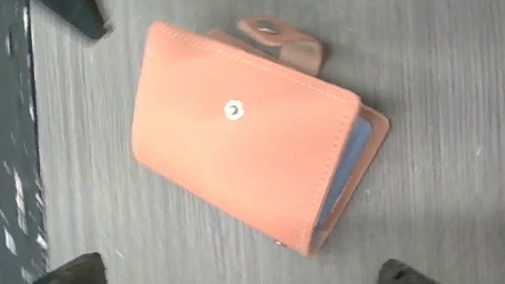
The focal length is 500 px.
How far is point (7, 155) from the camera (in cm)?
32.0
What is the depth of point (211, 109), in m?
0.221
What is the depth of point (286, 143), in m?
0.208
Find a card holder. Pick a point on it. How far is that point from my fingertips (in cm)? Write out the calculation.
Where the fingertips would meet: at (237, 270), depth ≈ 14.9 cm
Card holder: at (251, 132), depth ≈ 21.4 cm
Forward = object depth − fingertip depth = 21.4 − 14.9 = 6.5 cm
Right of the fingertips ≈ 0.5 cm
Down from the fingertips ≈ -5.2 cm
Distance = √(forward² + right² + down²) = √(6.5² + 0.5² + (-5.2)²) = 8.3 cm
